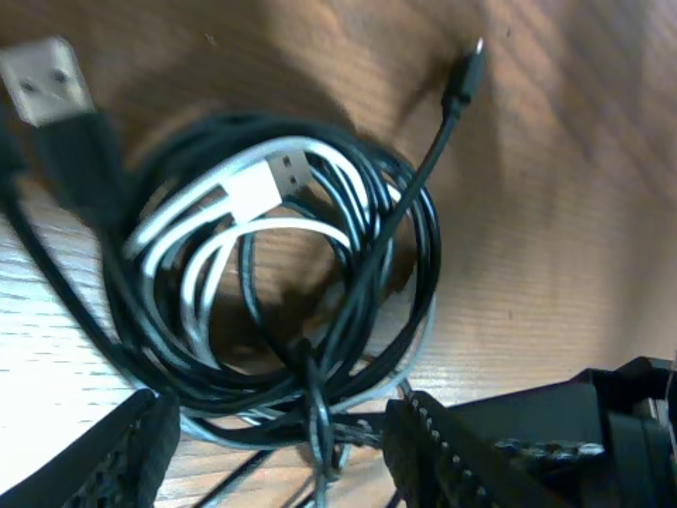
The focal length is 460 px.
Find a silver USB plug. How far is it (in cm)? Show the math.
Location: (37, 65)
Edge pixels: (9, 94), (78, 68)
Size in the image = √((78 - 9)² + (94 - 68)²) = 74 px
Physical size ≈ 1.7 cm
Distance = focal length × physical size / size in the image = 460 × 1.7 / 74 = 10.6 cm
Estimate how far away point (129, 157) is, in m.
0.12
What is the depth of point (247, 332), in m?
0.17
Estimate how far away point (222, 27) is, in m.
0.13
